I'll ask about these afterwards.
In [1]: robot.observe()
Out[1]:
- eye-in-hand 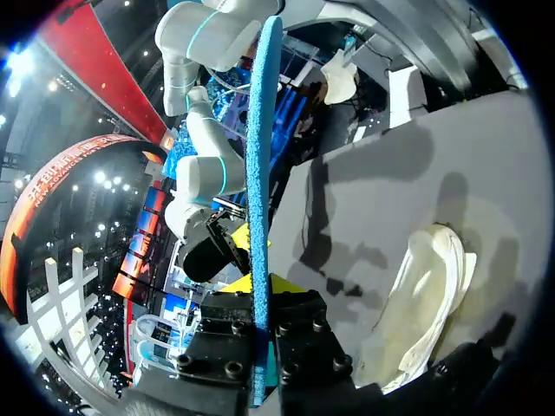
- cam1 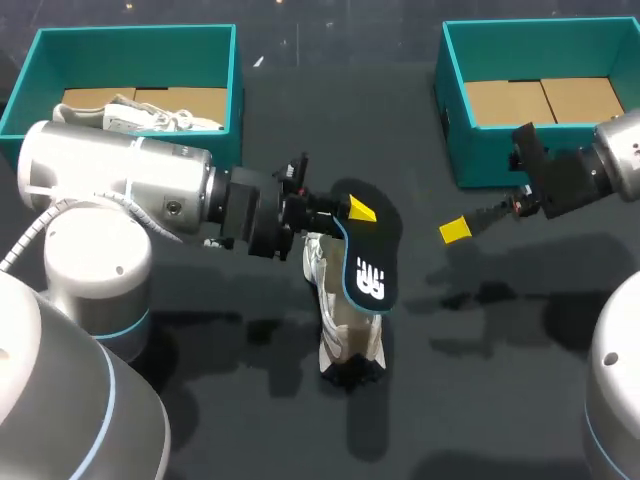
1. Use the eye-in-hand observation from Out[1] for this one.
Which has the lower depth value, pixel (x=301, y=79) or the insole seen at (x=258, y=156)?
insole seen at (x=258, y=156)
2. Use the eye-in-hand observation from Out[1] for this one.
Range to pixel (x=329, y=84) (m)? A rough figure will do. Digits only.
1.6
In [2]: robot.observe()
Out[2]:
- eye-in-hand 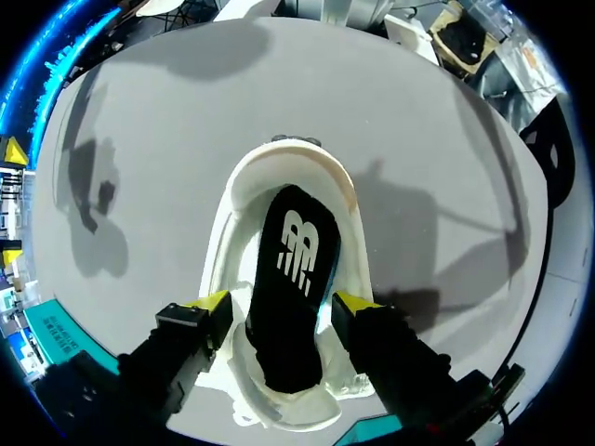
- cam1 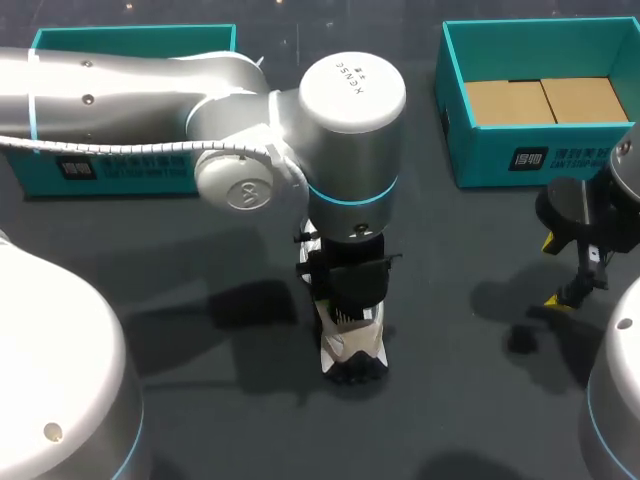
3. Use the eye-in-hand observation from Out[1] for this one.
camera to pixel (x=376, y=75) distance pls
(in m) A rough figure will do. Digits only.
0.7
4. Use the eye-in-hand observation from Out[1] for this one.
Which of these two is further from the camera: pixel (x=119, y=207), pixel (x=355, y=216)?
pixel (x=119, y=207)
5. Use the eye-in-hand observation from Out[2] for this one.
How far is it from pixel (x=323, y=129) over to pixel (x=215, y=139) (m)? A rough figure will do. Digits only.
0.1
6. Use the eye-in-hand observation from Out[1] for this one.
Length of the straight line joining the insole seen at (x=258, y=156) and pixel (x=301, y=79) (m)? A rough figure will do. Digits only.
5.5
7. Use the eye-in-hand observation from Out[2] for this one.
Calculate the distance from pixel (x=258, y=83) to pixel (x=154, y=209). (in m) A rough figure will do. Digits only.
0.2
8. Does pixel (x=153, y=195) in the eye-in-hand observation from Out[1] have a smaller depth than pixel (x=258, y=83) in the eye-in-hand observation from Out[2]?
no
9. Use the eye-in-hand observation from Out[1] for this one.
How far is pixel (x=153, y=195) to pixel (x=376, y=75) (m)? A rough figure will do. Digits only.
6.7
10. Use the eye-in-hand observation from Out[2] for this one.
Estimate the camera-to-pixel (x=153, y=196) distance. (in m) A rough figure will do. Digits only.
0.2
